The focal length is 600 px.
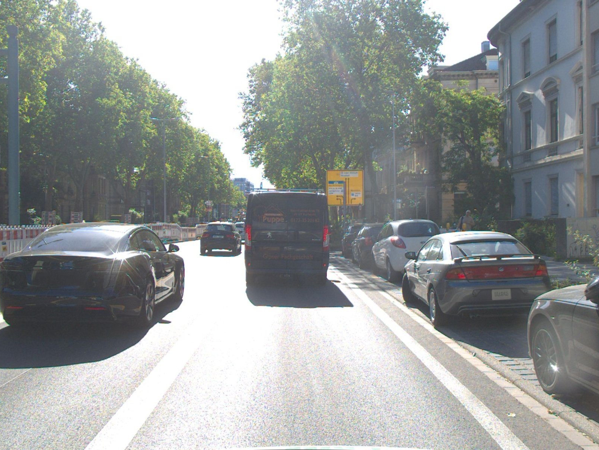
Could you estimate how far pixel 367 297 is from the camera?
12.5 meters

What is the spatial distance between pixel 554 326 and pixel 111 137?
168 feet

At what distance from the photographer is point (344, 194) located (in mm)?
54331

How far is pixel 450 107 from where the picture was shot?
118 feet

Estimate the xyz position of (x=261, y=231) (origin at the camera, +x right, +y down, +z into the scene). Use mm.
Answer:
(-877, 132, 13873)

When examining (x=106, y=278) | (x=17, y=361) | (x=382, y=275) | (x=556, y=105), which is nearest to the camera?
(x=17, y=361)

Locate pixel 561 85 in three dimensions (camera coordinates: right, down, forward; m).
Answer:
(12.84, -6.51, 29.56)

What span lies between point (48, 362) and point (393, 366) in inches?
149

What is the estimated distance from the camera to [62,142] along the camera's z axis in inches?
2304

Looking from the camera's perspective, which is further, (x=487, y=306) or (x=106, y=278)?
(x=487, y=306)

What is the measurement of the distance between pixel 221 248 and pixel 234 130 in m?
32.3

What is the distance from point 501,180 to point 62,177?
54567 millimetres

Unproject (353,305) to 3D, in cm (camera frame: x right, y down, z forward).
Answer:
(101, 143, 1129)

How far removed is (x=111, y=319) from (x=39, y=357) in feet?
3.21

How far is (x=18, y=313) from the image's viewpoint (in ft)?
23.9

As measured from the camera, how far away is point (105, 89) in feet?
183

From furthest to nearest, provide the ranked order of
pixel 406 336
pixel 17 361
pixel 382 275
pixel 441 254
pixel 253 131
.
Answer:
pixel 253 131
pixel 382 275
pixel 441 254
pixel 406 336
pixel 17 361

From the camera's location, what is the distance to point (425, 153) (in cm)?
5698

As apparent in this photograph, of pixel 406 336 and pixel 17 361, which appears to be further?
pixel 406 336

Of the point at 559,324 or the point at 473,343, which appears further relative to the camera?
the point at 473,343

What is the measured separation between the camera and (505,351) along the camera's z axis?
719cm

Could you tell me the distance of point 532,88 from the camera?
108 feet

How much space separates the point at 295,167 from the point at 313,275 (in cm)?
4052
